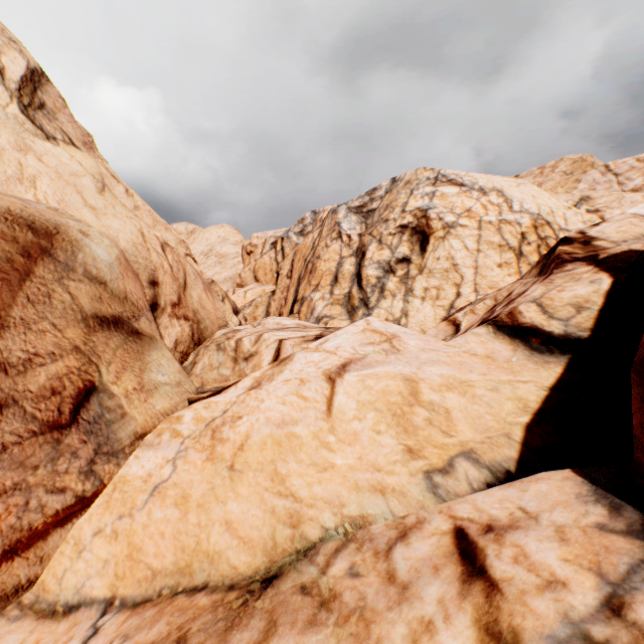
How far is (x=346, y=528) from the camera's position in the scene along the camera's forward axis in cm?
437

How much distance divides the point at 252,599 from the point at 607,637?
10.7ft

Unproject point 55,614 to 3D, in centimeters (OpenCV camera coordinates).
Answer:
(-371, 407, 449)

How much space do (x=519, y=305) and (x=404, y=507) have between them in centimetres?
445

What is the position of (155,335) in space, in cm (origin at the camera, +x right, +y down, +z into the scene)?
(-427, 35, 825)

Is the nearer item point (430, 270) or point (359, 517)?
point (359, 517)

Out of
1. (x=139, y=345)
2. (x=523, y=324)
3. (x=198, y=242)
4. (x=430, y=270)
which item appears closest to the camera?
(x=523, y=324)

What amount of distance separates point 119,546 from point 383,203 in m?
21.7

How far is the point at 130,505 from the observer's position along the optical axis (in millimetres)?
5117

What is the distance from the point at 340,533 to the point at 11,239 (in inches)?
278

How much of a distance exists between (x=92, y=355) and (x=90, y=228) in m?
3.03

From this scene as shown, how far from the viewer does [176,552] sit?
4594 mm

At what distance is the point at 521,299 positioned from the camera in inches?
267

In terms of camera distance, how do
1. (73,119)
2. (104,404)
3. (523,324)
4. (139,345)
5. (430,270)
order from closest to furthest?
(104,404) < (523,324) < (139,345) < (73,119) < (430,270)

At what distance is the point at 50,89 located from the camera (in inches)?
443

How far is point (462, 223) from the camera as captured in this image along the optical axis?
55.1 ft

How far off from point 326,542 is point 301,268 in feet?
72.6

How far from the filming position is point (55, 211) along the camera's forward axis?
21.7 ft

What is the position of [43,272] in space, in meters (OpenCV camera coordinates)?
(-5.20, -0.93, 6.02)

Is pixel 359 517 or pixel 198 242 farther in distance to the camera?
pixel 198 242

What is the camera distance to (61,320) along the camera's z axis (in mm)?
5910

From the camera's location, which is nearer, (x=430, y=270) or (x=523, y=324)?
(x=523, y=324)

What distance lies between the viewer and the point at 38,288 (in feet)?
19.0
